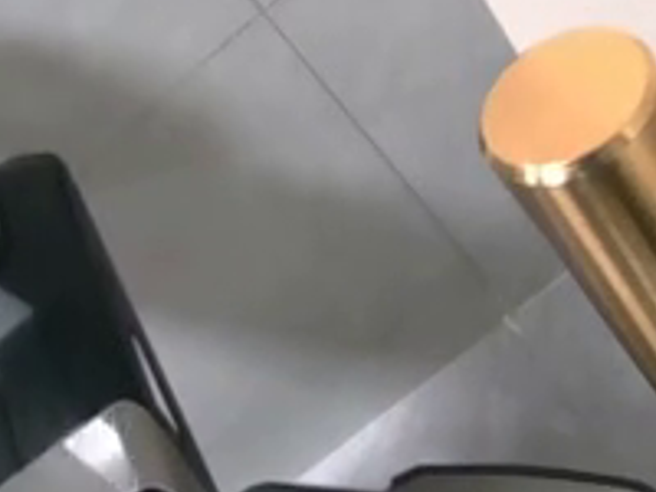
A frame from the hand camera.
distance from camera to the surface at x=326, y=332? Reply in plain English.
In this image, the depth of the surface at x=326, y=332 is roughly 85.0cm.
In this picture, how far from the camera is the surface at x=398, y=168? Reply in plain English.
The surface at x=398, y=168 has a depth from the camera of 75.4cm.
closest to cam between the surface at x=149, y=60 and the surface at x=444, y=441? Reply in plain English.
Between the surface at x=149, y=60 and the surface at x=444, y=441, the one closer to the camera is the surface at x=149, y=60.
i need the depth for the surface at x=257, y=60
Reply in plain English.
Looking through the camera, the surface at x=257, y=60 is about 68.1cm away.
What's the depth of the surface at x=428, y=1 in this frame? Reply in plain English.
The range from the camera to the surface at x=428, y=1 is 67.4cm.
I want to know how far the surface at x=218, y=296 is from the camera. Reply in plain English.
The z-distance from the camera to the surface at x=218, y=296 is 79.8cm.
